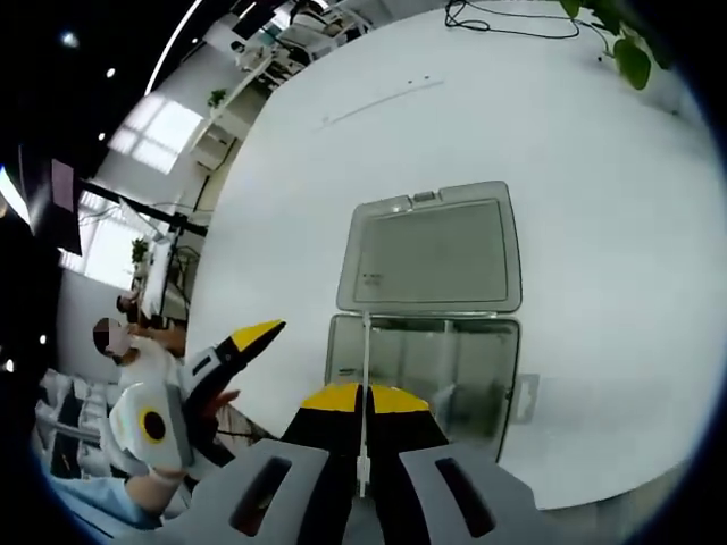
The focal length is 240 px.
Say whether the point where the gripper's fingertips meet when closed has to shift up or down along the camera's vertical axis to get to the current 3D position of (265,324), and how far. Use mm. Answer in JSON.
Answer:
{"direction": "up", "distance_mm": 22}

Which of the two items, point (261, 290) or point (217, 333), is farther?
point (217, 333)

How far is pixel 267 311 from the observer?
352 mm

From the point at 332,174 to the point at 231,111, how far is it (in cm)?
352.4

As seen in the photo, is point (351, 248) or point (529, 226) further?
point (351, 248)

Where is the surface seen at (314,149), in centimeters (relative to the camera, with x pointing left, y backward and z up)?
(9.6, -40.6, 24.5)

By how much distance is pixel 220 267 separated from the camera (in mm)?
504

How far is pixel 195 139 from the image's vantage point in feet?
10.90

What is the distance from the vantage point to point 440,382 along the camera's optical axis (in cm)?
19.2

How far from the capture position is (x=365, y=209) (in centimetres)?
25.1

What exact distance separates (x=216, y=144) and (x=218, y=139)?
0.12 m

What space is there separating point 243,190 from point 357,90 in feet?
1.25

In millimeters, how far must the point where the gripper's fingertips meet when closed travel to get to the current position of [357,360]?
120

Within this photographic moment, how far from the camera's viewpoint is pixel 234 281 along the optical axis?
0.44m

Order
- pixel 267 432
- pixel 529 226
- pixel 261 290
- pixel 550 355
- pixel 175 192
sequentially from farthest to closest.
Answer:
pixel 175 192
pixel 261 290
pixel 267 432
pixel 529 226
pixel 550 355

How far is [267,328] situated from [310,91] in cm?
69.9

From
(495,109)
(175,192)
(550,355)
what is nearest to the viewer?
(550,355)

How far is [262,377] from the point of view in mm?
325

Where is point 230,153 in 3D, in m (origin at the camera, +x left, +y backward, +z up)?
(2.427, -3.424, 2.237)

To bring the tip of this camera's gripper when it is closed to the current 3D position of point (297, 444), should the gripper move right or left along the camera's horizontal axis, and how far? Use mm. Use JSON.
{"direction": "left", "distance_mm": 24}

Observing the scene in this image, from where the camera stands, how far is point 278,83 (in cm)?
261.1

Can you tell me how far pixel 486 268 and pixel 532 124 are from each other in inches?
8.07

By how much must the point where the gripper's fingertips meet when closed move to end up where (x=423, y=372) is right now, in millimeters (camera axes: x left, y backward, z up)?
(-49, -78, -25)

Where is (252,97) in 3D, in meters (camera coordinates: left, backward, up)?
(1.719, -2.617, 2.780)

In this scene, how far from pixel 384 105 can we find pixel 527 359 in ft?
1.37

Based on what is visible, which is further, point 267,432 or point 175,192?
point 175,192

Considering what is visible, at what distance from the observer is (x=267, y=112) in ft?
2.32
